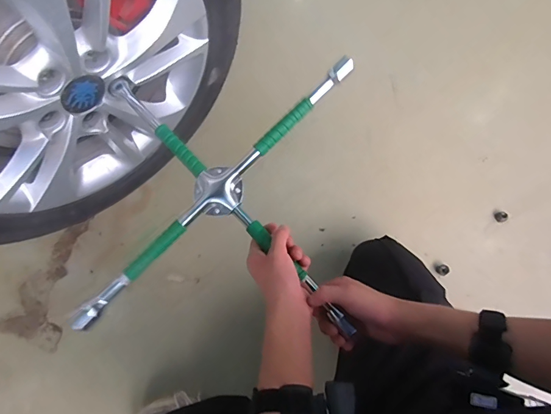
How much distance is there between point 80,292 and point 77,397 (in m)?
0.206

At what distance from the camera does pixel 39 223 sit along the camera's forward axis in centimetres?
65.7

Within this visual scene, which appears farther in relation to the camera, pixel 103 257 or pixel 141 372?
pixel 103 257

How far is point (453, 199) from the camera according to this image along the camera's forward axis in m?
0.880

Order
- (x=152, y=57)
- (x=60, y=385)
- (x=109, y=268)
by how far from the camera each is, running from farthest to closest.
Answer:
(x=109, y=268) > (x=60, y=385) > (x=152, y=57)

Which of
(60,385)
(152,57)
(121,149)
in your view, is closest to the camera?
(152,57)

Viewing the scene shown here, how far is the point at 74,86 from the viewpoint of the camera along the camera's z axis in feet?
1.793

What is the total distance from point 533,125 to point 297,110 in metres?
0.682

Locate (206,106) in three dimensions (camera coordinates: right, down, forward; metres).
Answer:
(-0.131, -0.192, 0.770)

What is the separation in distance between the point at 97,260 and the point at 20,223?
267 mm

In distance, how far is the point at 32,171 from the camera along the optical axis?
0.607 meters

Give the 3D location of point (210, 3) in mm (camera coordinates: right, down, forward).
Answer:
(-96, -301, 596)

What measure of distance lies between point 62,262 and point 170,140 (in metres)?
0.500

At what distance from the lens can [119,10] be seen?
56.1 cm

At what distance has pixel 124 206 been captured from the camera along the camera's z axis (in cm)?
89.6

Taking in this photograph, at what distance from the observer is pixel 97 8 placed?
0.482 metres

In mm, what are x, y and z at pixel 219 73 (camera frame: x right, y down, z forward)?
(-102, -242, 729)

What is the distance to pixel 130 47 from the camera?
0.559m

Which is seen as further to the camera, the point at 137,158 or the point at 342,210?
the point at 342,210

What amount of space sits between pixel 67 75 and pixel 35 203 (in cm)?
22.7

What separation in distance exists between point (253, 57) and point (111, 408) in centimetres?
84.1

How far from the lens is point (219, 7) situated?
2.014 ft
